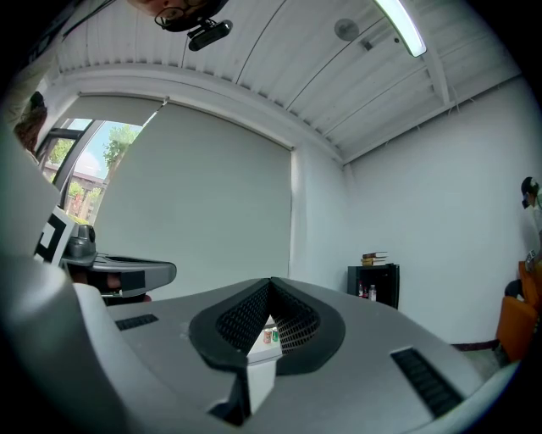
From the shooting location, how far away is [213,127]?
121.8 cm

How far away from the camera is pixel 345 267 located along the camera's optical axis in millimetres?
1418

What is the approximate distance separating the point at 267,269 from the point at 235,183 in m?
0.89

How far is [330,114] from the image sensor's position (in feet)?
4.75

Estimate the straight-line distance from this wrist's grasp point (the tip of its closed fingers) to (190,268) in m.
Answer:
1.01

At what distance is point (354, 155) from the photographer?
183.0 centimetres

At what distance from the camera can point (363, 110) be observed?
48.80 inches

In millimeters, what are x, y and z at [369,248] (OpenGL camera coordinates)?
(1394, -485, -1496)

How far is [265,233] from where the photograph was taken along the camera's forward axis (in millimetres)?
1248

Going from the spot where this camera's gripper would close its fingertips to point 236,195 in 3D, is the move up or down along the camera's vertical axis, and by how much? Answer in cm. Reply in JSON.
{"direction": "up", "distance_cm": 23.4}

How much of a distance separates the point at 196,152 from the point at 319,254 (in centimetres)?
159.5

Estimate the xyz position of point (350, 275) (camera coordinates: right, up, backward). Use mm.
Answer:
(898, -695, -1218)

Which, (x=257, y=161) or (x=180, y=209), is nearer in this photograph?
(x=180, y=209)

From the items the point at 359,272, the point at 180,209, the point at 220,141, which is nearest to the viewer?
the point at 180,209

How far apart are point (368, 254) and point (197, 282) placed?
5.231 ft

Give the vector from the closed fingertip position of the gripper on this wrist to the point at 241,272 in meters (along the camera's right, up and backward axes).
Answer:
(-0.241, -0.449, -0.921)

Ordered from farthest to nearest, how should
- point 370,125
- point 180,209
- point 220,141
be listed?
point 370,125, point 220,141, point 180,209

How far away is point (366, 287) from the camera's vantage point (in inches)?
39.91

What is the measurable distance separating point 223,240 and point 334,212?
1346mm

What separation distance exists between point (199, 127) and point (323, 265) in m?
2.00

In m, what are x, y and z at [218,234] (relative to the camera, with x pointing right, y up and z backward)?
(-0.439, -0.168, -1.014)

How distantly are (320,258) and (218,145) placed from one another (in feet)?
5.23

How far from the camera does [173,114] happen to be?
0.98 metres

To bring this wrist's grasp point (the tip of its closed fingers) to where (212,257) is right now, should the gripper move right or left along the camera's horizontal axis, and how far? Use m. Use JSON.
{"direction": "left", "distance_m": 0.461}

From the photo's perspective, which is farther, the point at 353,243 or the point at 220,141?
the point at 353,243

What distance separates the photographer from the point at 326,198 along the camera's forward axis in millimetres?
1530

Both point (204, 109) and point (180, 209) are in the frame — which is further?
point (204, 109)
